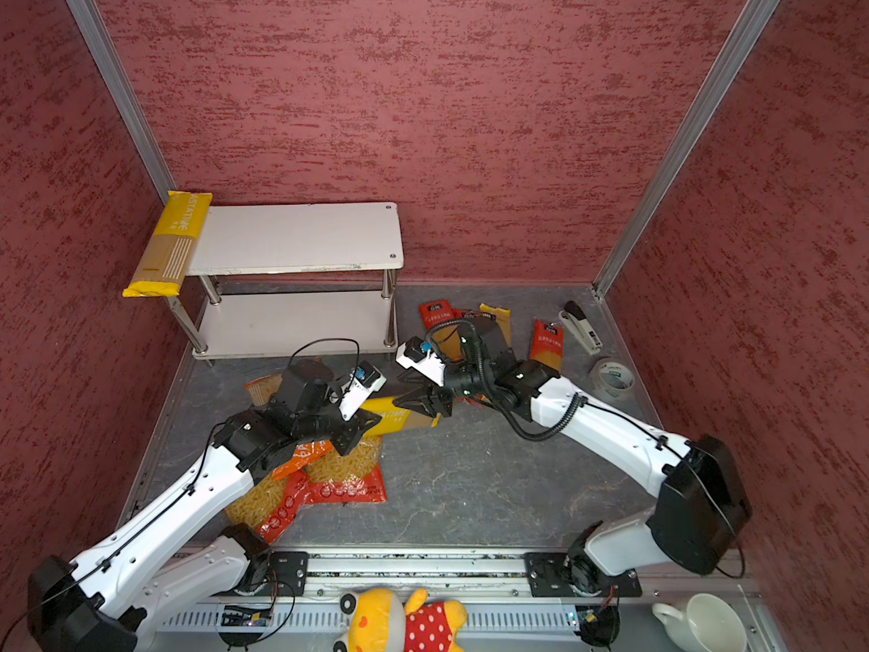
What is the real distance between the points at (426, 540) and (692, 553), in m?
0.469
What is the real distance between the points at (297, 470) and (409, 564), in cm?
28.0
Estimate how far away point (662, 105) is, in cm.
86.8
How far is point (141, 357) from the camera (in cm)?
93.6
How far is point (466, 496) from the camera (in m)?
0.854
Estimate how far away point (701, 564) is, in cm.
44.1
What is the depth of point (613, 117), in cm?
88.8
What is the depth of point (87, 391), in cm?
76.5
